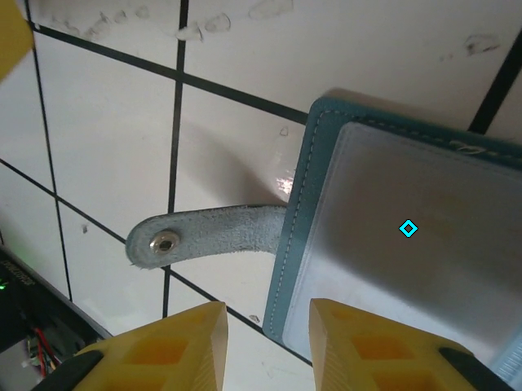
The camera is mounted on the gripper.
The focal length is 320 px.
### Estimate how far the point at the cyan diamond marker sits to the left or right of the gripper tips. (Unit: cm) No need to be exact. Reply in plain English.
The sideways correction needed to align the end effector with the point at the cyan diamond marker is 4cm to the right.

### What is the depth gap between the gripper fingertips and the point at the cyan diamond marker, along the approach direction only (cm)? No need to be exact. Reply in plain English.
Only counting the approach direction, the point at the cyan diamond marker is forward of the fingertip plane by 1cm.

